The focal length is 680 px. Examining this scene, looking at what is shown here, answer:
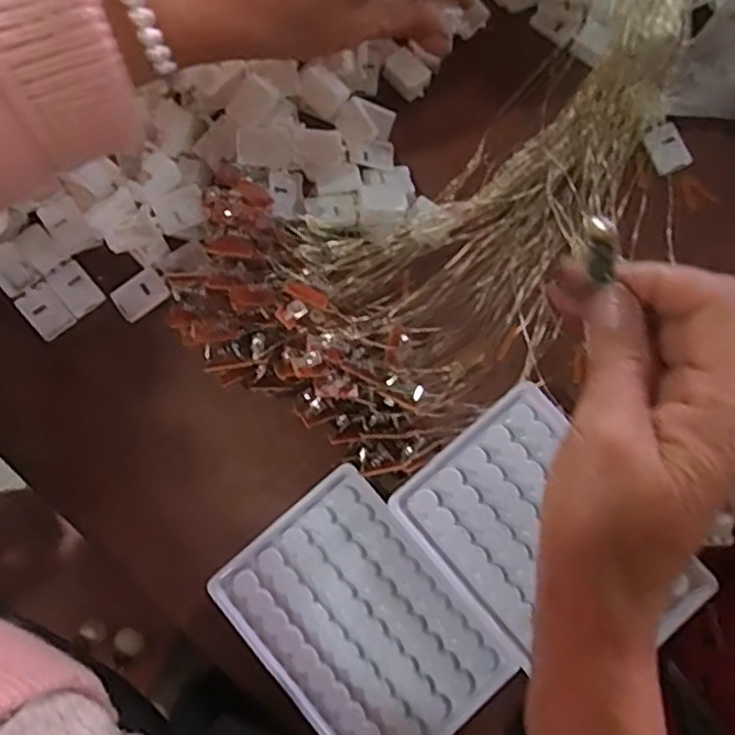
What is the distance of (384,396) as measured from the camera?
1.142 feet

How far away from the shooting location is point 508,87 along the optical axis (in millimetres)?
396

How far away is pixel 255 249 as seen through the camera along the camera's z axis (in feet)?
1.15

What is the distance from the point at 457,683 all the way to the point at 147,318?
9.69 inches

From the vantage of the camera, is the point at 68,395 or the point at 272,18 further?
the point at 68,395

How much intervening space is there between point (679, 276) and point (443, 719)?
0.23 metres

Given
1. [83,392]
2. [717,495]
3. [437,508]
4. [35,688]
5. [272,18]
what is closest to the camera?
[717,495]

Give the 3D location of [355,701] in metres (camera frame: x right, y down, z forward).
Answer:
(-0.006, 0.162, 0.330)

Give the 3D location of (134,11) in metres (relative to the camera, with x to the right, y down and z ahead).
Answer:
(-0.087, -0.133, 0.255)

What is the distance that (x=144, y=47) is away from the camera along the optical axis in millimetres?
263

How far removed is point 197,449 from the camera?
1.188 feet

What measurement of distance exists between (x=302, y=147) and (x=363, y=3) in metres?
0.09

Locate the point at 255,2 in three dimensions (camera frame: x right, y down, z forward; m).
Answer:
(-0.045, -0.146, 0.273)

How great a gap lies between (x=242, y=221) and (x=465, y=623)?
0.747ft

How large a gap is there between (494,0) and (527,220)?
0.15 metres

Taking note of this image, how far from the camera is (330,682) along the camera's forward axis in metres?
0.33

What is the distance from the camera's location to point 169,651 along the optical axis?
376 millimetres

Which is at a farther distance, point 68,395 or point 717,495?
point 68,395

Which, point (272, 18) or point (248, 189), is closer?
point (272, 18)

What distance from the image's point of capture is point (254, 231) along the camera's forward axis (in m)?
0.35

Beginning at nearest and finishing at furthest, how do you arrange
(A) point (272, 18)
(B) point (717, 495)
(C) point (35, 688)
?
(B) point (717, 495)
(C) point (35, 688)
(A) point (272, 18)

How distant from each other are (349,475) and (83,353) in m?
0.16

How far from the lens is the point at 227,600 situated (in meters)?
0.34
